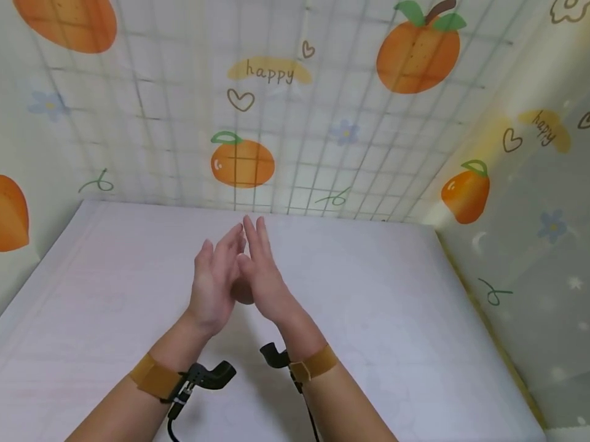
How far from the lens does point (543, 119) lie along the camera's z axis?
0.595 metres

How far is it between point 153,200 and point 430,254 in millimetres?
814

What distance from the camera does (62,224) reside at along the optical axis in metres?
0.767

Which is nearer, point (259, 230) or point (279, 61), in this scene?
point (259, 230)

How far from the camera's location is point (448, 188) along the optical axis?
82.9 cm

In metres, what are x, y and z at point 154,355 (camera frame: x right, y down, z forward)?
(-0.176, 0.187, 0.382)

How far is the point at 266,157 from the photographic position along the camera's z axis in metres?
0.755

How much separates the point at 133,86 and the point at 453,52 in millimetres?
620

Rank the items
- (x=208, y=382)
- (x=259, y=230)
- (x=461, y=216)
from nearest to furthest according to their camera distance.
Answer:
(x=208, y=382), (x=259, y=230), (x=461, y=216)

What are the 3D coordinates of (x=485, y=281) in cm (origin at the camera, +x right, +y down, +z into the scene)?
(45.5, 16.0, 72.2)

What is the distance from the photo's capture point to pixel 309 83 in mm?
607

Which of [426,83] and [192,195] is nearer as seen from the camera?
[426,83]

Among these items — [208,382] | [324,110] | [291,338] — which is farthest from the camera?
[324,110]

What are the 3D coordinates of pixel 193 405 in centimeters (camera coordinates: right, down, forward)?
(-16.7, 33.5, 50.0)

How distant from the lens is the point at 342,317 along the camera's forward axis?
719 mm

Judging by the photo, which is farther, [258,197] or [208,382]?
[258,197]

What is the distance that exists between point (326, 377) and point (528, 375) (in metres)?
0.484

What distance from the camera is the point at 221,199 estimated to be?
0.866 m

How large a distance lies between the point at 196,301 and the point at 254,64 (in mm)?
483

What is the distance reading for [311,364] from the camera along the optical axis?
418 mm

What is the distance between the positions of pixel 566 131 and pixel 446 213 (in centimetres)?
36.5

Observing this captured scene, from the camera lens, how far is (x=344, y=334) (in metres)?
0.655

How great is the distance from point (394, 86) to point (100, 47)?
552mm
